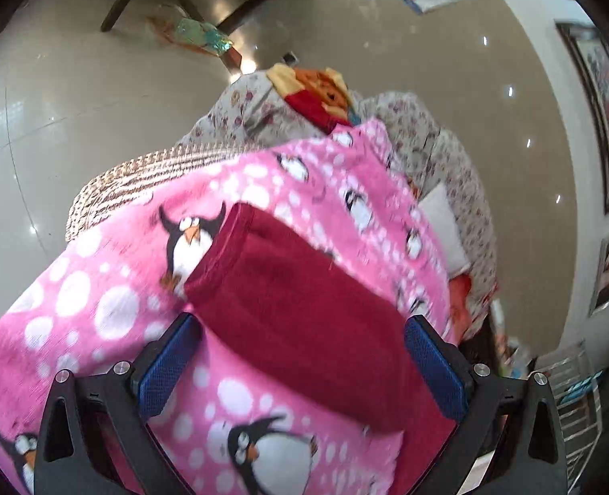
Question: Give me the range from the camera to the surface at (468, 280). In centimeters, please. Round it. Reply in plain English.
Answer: The depth of the surface at (468, 280) is 102 centimeters.

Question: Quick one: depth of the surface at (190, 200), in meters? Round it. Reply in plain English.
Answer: The surface at (190, 200) sits 0.13 meters from the camera.

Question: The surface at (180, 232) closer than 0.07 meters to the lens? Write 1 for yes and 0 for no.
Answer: 0

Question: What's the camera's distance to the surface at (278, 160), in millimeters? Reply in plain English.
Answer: The surface at (278, 160) is at a depth of 199 millimeters.

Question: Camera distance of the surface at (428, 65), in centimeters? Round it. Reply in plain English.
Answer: The camera sees the surface at (428, 65) at a depth of 85 centimeters.

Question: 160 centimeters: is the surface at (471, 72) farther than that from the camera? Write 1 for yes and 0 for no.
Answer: 0

